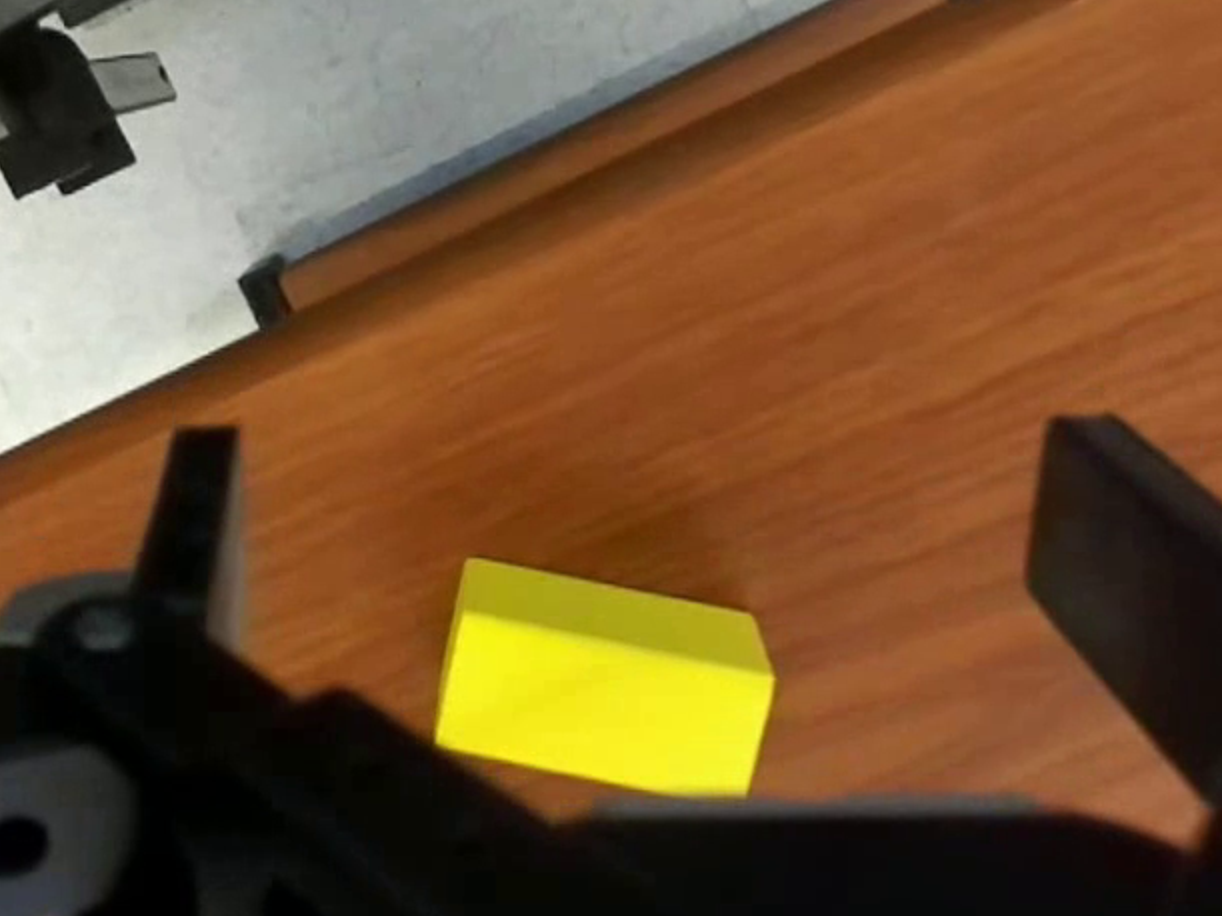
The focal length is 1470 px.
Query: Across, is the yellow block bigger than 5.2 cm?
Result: no
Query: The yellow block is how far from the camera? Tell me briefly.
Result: 29.7 cm or so.
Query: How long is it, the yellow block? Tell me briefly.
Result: 6.5 cm or so.
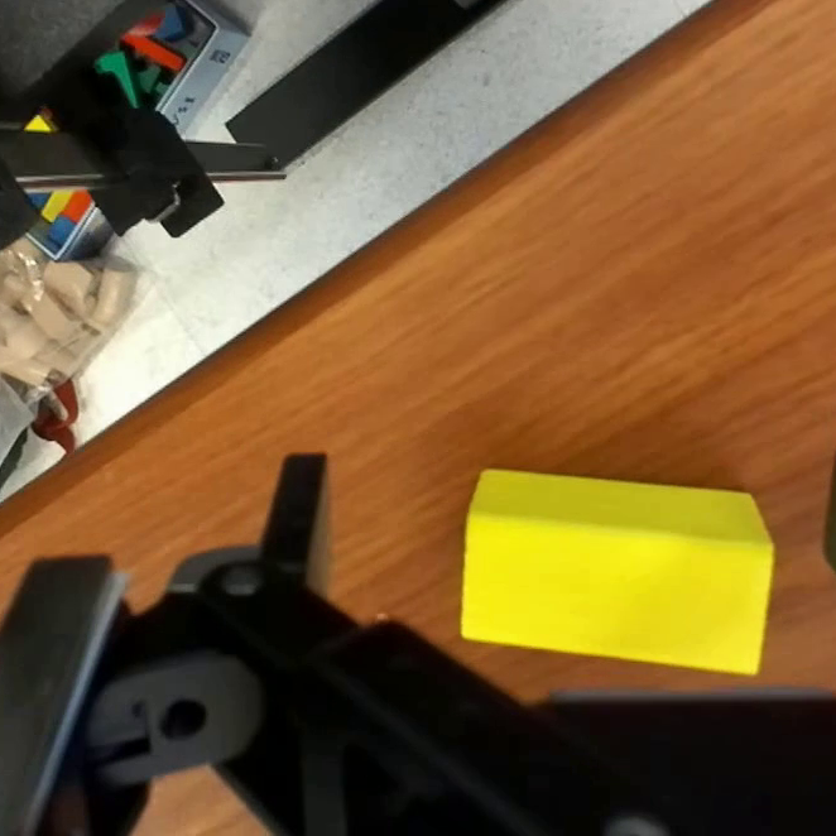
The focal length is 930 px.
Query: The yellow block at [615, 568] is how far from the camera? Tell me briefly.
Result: 19.8 cm or so.
